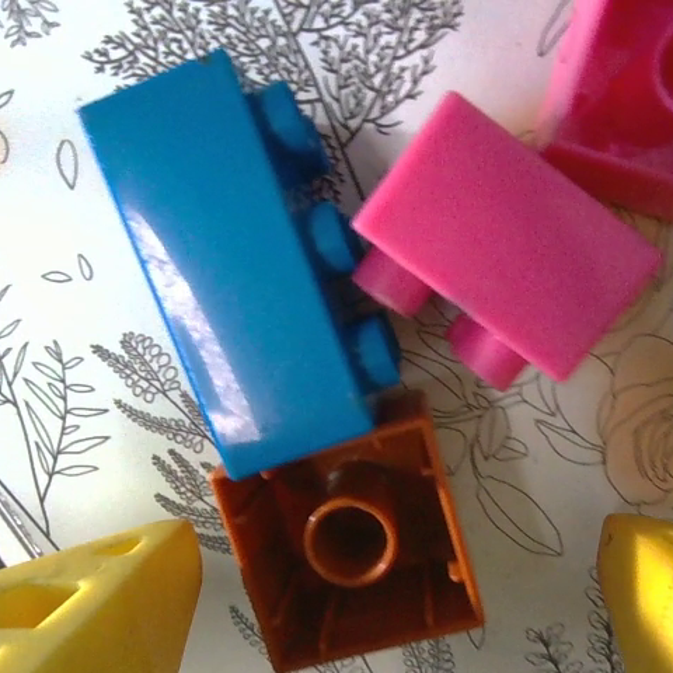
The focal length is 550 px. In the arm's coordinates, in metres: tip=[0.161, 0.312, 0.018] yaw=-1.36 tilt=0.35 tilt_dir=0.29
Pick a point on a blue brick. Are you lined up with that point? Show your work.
Blue brick: at (236, 268)
Spot straight below the gripper: (399, 544)
Offset right in the image ~ -0.019 m
Offset up in the image ~ 0.046 m
Image right, in the arm's axes = (cos(yaw), sin(yaw)) = (cos(-1.36), sin(-1.36)) = (0.209, -0.978)
Image up, in the arm's axes = (-sin(yaw), cos(yaw)) = (0.978, 0.209)
Move = offset right * image right + offset up * image up = -0.019 * (0.209, -0.978) + 0.046 * (0.978, 0.209) = (0.041, 0.028) m
Target = tip + move = (0.161, 0.312) + (0.041, 0.028) = (0.202, 0.340) m
Distance to move = sqrt(0.041**2 + 0.028**2) = 0.050 m
Lined up (within 0.02 m)? 0.050 >= 0.02, so no
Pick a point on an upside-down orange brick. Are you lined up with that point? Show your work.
Upside-down orange brick: at (354, 554)
Spot straight below the gripper: (399, 544)
Offset right in the image ~ -0.007 m
Offset up in the image ~ 0.000 m
Image right, in the arm's axes = (cos(yaw), sin(yaw)) = (cos(-1.36), sin(-1.36)) = (0.209, -0.978)
Image up, in the arm's axes = (-sin(yaw), cos(yaw)) = (0.978, 0.209)
Move = offset right * image right + offset up * image up = -0.007 * (0.209, -0.978) + 0.000 * (0.978, 0.209) = (-0.001, 0.007) m
Target = tip + move = (0.161, 0.312) + (-0.001, 0.007) = (0.160, 0.319) m
Distance to move = sqrt((-0.001)**2 + 0.007**2) = 0.007 m
Lined up (within 0.02 m)? 0.007 < 0.02, so yes
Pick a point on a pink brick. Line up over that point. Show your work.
Pink brick: at (508, 253)
Spot straight below the gripper: (399, 544)
Offset right in the image ~ 0.013 m
Offset up in the image ~ 0.047 m
Image right, in the arm's axes = (cos(yaw), sin(yaw)) = (cos(-1.36), sin(-1.36)) = (0.209, -0.978)
Image up, in the arm's axes = (-sin(yaw), cos(yaw)) = (0.978, 0.209)
Move = offset right * image right + offset up * image up = 0.013 * (0.209, -0.978) + 0.047 * (0.978, 0.209) = (0.049, -0.003) m
Target = tip + move = (0.161, 0.312) + (0.049, -0.003) = (0.210, 0.309) m
Distance to move = sqrt(0.049**2 + (-0.003)**2) = 0.049 m
Lined up before the move (within 0.02 m)? 0.049 >= 0.02, so no
